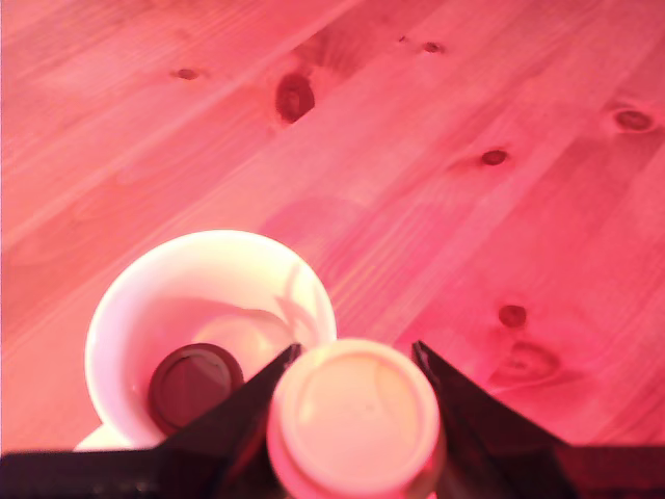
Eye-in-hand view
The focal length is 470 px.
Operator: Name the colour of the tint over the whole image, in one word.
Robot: Pink
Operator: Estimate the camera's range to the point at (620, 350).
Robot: 24.4 cm, roughly.
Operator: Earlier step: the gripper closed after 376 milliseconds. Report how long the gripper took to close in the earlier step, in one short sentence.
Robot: The gripper took 376 milliseconds to close.
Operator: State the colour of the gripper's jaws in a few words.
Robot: Black or very dark
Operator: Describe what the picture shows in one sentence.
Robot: A dark gripper holds a pale round capsule-like object beside a cup with a dark round object inside, on a wooden surface.
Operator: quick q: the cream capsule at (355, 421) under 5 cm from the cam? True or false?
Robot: False.
